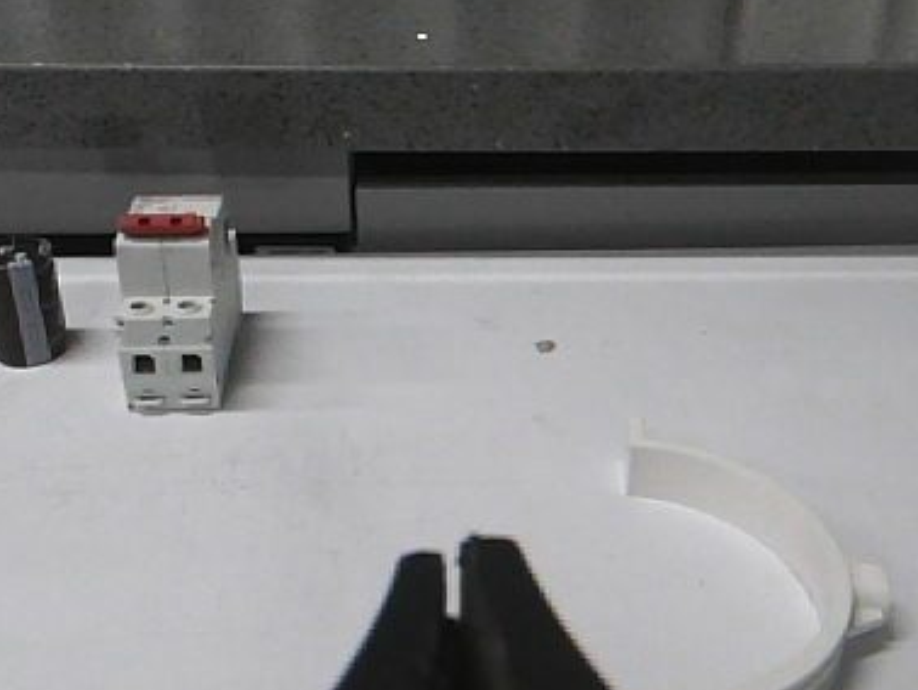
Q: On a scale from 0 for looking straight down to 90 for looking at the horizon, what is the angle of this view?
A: 59°
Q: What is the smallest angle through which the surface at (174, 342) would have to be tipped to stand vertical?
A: 1°
